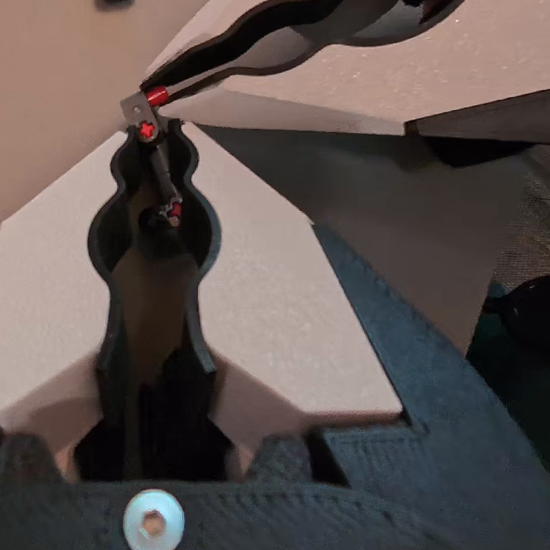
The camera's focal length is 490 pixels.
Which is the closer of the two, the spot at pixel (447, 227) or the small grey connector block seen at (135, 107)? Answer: small grey connector block seen at (135, 107)
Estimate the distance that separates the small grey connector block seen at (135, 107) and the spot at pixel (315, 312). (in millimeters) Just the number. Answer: 84
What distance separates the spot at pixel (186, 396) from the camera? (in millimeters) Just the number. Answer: 148
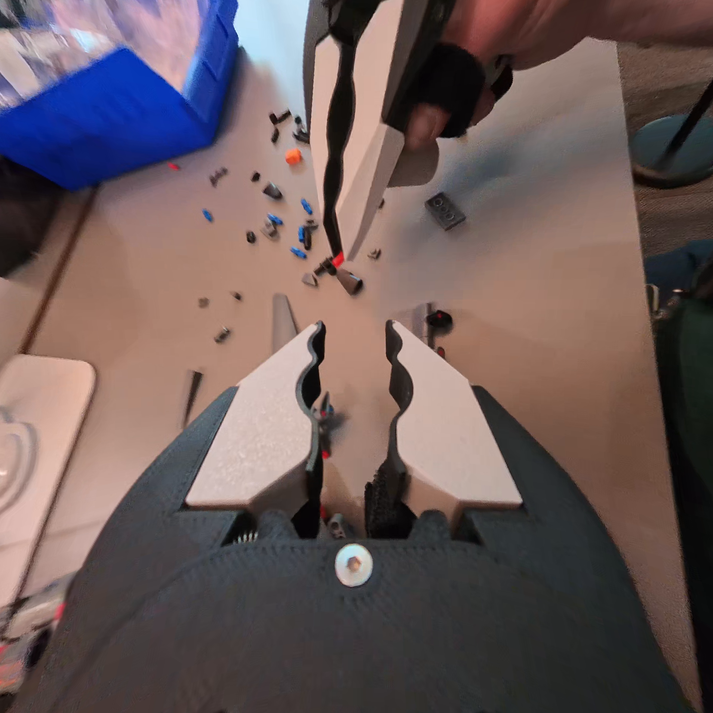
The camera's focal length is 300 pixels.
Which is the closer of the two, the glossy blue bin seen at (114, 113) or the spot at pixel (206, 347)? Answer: spot at pixel (206, 347)
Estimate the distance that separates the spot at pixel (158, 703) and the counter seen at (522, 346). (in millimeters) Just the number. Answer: 196
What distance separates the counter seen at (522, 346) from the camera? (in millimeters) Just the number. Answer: 181
